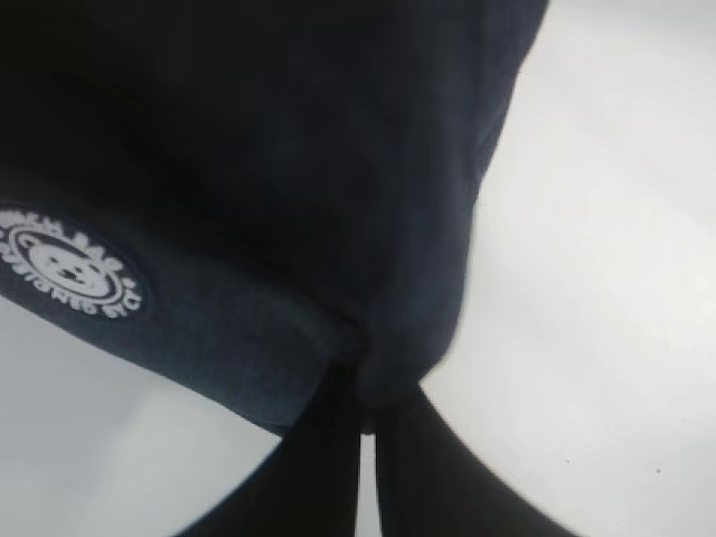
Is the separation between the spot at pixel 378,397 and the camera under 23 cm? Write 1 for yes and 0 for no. 1
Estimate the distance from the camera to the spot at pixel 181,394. 22.9 cm
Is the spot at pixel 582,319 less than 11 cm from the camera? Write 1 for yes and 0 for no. 0
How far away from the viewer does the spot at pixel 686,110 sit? 30.1 cm
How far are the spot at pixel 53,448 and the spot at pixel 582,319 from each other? 23.5 cm
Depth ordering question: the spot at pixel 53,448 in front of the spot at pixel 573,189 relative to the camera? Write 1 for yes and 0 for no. 1
